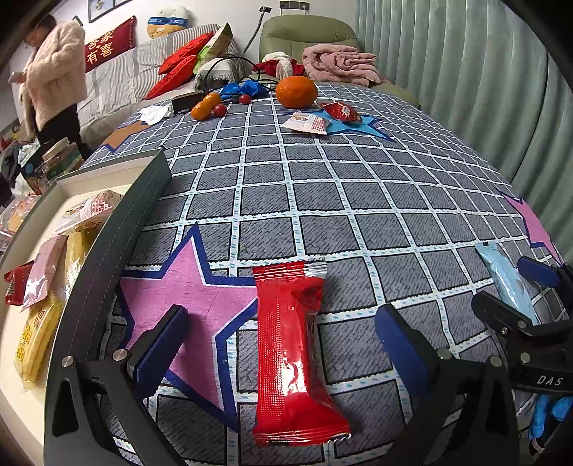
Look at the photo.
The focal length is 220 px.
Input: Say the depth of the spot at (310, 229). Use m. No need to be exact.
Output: ~0.15 metres
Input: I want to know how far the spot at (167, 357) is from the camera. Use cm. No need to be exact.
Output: ~8 centimetres
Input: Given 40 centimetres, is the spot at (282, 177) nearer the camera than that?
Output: Yes
